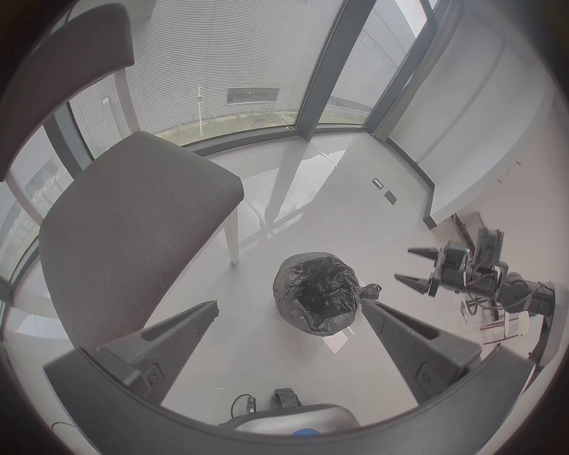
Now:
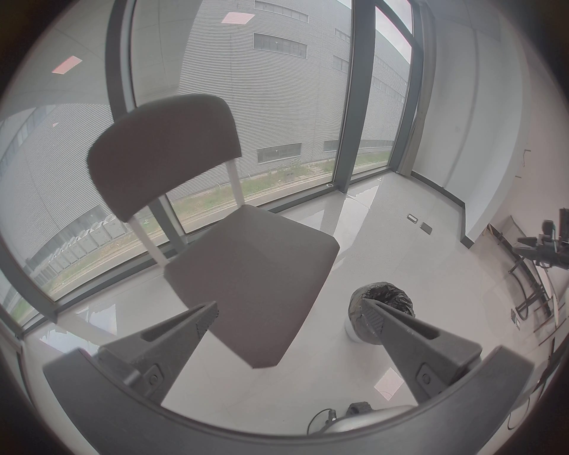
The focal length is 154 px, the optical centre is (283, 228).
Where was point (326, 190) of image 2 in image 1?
[286, 133]
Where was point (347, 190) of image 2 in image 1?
[310, 138]
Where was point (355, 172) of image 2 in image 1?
[324, 122]
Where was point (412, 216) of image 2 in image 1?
[378, 181]
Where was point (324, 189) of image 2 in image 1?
[283, 132]
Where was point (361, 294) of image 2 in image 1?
[291, 266]
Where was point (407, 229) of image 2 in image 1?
[370, 193]
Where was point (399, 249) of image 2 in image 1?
[356, 213]
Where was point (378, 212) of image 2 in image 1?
[342, 169]
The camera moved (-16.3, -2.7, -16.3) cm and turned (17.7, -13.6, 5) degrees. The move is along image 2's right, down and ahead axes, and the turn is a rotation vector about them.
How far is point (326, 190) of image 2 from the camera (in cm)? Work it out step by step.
In image 1: (286, 133)
Lens distortion: too large to triangulate
Estimated depth: about 142.3 cm
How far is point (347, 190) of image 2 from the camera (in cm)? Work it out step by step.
In image 1: (310, 138)
Lens distortion: too large to triangulate
Estimated depth: about 148.2 cm
